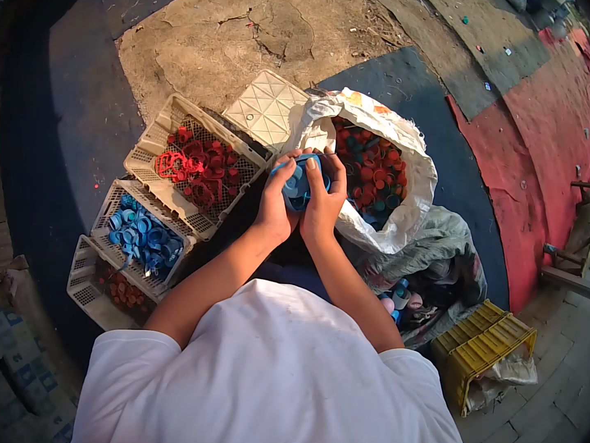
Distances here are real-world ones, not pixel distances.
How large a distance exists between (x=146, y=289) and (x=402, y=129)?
984 millimetres

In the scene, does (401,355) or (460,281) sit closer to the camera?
(401,355)

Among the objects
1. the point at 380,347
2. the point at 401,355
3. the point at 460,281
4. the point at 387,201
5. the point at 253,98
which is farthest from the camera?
the point at 253,98

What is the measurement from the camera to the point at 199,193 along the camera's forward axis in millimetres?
955

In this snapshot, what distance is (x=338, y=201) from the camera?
0.403 meters

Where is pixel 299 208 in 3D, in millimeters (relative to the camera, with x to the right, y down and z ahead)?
(8, -23, 428)

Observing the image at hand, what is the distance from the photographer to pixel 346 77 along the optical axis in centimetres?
137.1

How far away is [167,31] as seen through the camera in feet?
4.127

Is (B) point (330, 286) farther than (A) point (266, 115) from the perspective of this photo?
No

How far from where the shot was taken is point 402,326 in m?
0.878

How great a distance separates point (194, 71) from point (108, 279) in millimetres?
1335

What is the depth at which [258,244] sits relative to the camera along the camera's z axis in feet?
1.287

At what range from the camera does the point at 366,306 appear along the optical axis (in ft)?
1.278

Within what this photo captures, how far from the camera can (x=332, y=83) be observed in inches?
54.68

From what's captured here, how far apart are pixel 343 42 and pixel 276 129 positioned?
3.084 feet

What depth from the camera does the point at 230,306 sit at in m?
0.344

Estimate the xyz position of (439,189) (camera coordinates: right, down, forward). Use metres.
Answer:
(0.991, -0.218, 1.498)

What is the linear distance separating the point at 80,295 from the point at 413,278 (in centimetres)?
144.8

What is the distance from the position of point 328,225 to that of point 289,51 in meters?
1.476

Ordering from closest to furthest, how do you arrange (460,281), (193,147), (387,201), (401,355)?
1. (401,355)
2. (387,201)
3. (460,281)
4. (193,147)

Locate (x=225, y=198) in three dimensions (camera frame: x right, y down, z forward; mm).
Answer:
(-278, -92, 977)

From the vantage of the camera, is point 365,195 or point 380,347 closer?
point 380,347

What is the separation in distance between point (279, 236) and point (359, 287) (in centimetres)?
15.8
